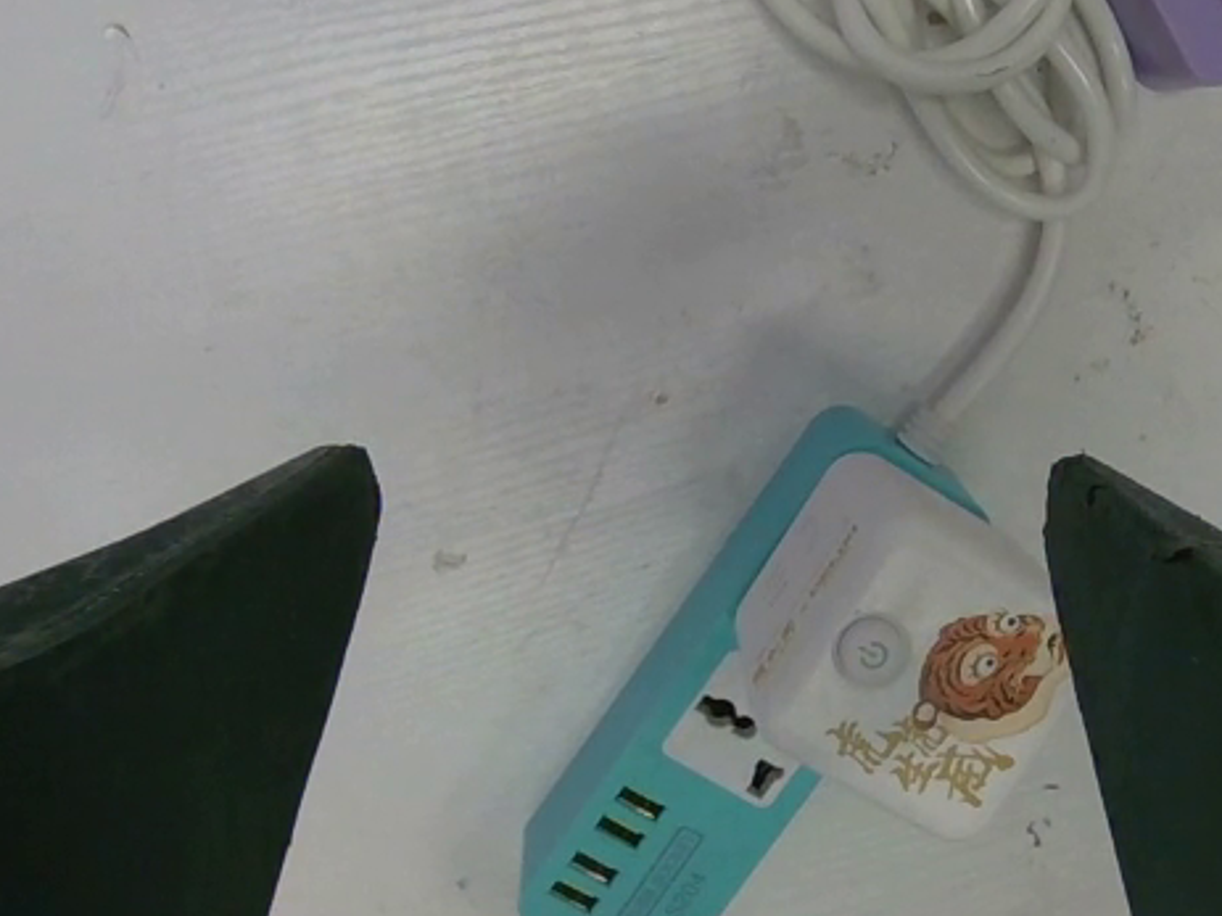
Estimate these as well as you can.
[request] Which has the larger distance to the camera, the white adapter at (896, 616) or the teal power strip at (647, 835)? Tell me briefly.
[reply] The teal power strip, I'd say.
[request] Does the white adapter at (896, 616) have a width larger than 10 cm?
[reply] no
